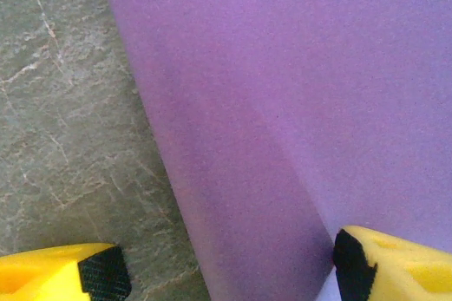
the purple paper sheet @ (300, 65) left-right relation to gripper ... Right
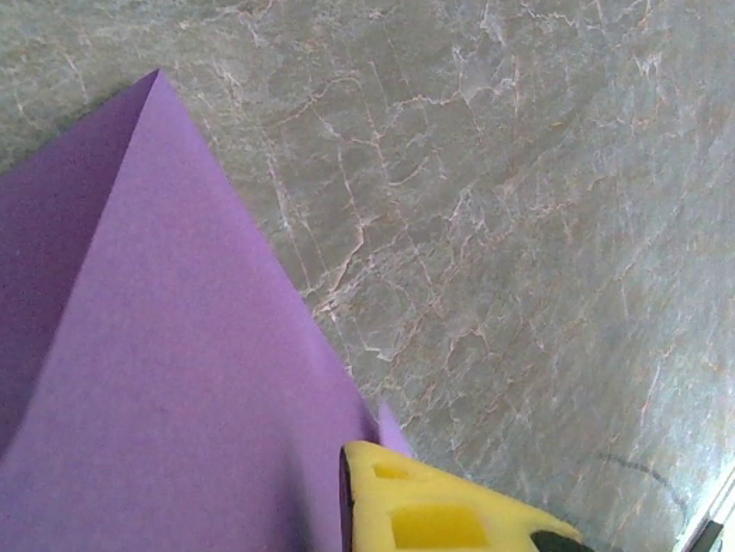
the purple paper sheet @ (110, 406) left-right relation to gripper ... Left
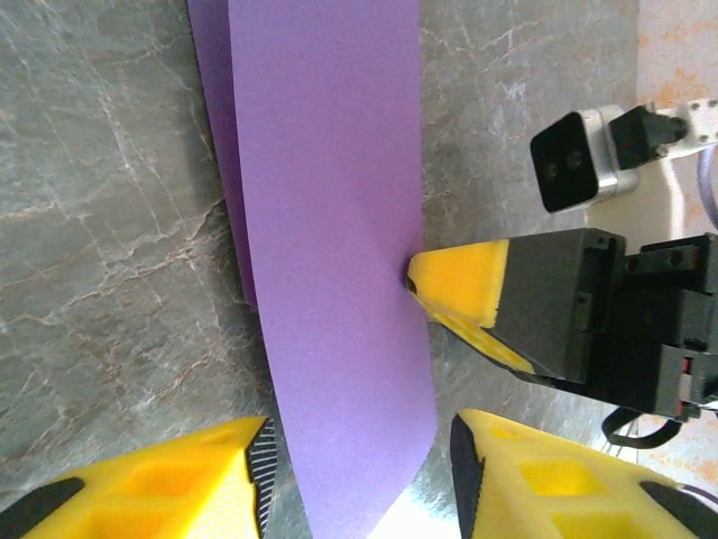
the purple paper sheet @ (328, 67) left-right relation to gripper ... Left
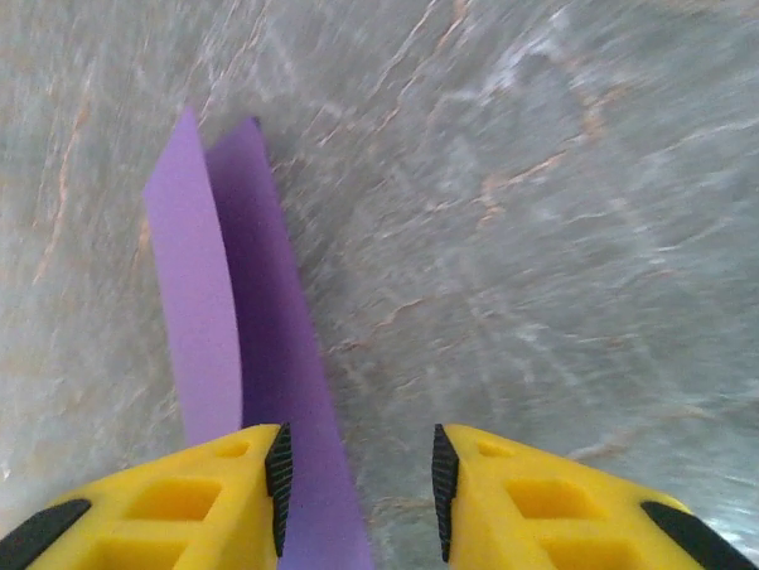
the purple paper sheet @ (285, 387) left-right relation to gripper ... Left
